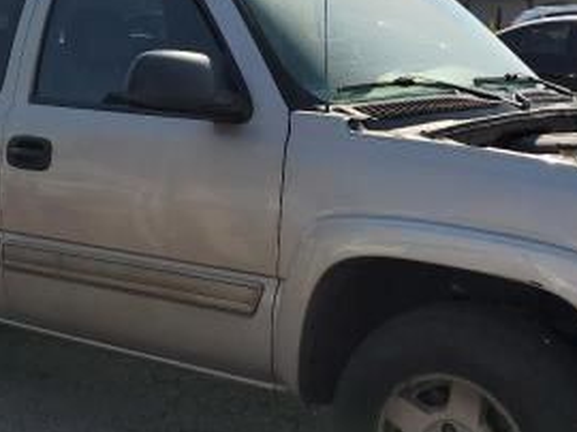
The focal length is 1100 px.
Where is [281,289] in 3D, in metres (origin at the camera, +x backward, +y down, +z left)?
(-3.46, 0.23, 0.02)

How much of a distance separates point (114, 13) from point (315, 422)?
1.83 meters

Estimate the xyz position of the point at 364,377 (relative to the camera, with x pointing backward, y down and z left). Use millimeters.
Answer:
(-3286, 482, -227)

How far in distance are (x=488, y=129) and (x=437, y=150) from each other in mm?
477

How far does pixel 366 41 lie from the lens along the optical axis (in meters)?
3.93

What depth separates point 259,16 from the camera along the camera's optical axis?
12.1 feet

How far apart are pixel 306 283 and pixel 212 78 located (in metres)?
0.70

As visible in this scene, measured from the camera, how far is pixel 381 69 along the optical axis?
3.85 m

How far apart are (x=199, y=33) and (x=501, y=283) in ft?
4.47

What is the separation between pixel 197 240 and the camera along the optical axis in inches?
142

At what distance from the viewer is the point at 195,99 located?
3.37 metres

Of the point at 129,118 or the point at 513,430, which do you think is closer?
the point at 513,430

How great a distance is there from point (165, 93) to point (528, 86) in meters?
1.63

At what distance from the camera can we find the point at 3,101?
13.7ft

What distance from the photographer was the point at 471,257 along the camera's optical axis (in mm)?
3025

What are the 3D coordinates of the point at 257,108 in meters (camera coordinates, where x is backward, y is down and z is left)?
(-3.50, -0.34, 0.10)

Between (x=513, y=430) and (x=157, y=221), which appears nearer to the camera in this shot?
(x=513, y=430)

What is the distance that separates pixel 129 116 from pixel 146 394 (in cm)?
156

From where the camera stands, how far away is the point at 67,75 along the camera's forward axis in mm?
4069

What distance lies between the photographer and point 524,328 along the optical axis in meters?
3.05

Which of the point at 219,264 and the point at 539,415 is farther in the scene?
the point at 219,264
